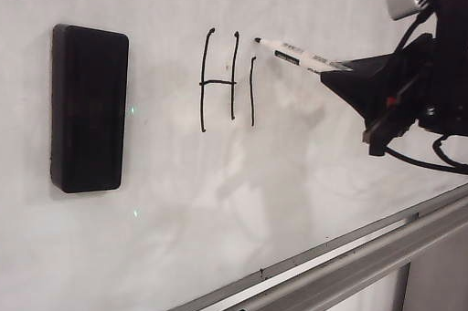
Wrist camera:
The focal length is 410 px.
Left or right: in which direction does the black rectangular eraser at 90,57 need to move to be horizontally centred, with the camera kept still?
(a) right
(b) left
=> a
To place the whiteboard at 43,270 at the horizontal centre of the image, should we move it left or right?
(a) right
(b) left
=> a
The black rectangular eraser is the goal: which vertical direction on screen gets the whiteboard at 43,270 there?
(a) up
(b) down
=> a
